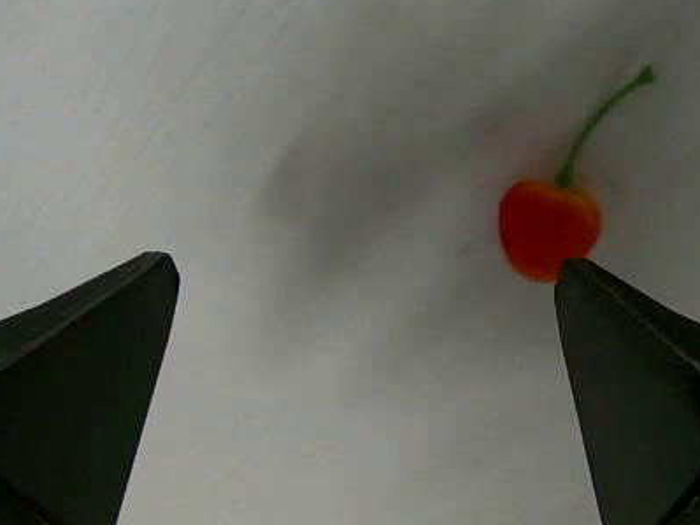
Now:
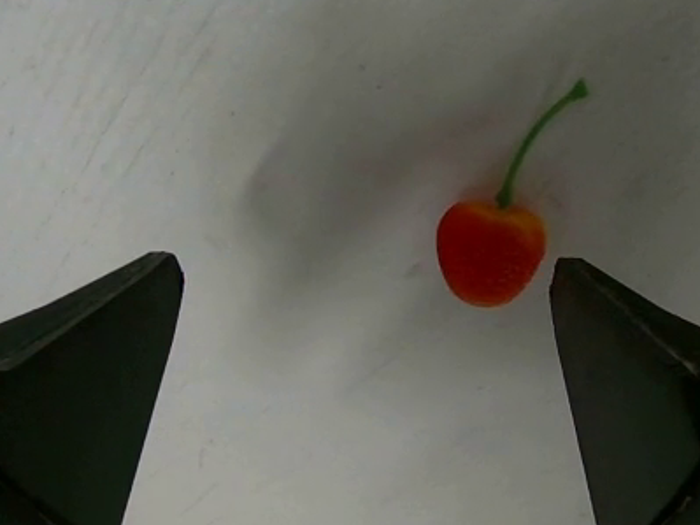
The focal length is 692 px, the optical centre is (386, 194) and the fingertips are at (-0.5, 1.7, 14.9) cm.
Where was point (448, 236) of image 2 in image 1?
[510, 212]
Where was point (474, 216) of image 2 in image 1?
[536, 194]
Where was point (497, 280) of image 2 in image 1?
[557, 256]
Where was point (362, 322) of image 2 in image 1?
[407, 299]
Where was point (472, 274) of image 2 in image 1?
[533, 250]
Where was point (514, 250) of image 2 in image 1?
[575, 228]
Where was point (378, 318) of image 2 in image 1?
[423, 296]
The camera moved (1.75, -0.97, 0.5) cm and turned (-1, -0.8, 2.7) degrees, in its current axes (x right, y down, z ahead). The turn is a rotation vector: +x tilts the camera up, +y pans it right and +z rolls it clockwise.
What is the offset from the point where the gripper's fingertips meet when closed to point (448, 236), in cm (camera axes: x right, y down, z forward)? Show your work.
In image 1: (510, 212)
Lens distortion: small
With the camera's turn undone = (510, 212) rotated by (1, 0.8, -2.7) degrees = (520, 194)
Parallax in x = 520 − 448 = 72 px
Pixels from centre = 520 − 386 = 134 px
Depth = (focal length × move right − pixels from centre × move ahead) ÷ parallax = (692 × 1.75 − 134 × 0.5) ÷ 72 = (1211 − 67) ÷ 72 = 1144 ÷ 72 = 15.9 cm
Right of the camera = (x − centre x) × depth ÷ focal length = (448 − 386) × 15.9 ÷ 692 = 1.4 cm
Down from the camera = (y − centre y) × depth ÷ focal length = (236 − 194) × 15.9 ÷ 692 = 1.0 cm
From the fingertips = (right, down, depth) − fingertips = (1.4, 1.0, 15.9) − (-0.5, 1.7, 14.9) = (1.9, -0.7, 1.0) cm
Between the fingers? maybe
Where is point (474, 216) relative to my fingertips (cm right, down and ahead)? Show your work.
In image 1: (536, 194)
Lens distortion: small
With the camera's turn undone = (536, 194) rotated by (1, 0.8, -2.7) degrees = (546, 175)
Parallax in x = 546 − 474 = 72 px
Pixels from centre = 546 − 386 = 160 px
Depth = (focal length × move right − pixels from centre × move ahead) ÷ parallax = (692 × 1.75 − 160 × 0.5) ÷ 72 = (1211 − 80) ÷ 72 = 1131 ÷ 72 = 15.7 cm
Right of the camera = (x − centre x) × depth ÷ focal length = (474 − 386) × 15.7 ÷ 692 = 2.0 cm
Down from the camera = (y − centre y) × depth ÷ focal length = (216 − 194) × 15.7 ÷ 692 = 0.5 cm
From the fingertips = (right, down, depth) − fingertips = (2.0, 0.5, 15.7) − (-0.5, 1.7, 14.9) = (2.5, -1.2, 0.8) cm
Between the fingers? maybe
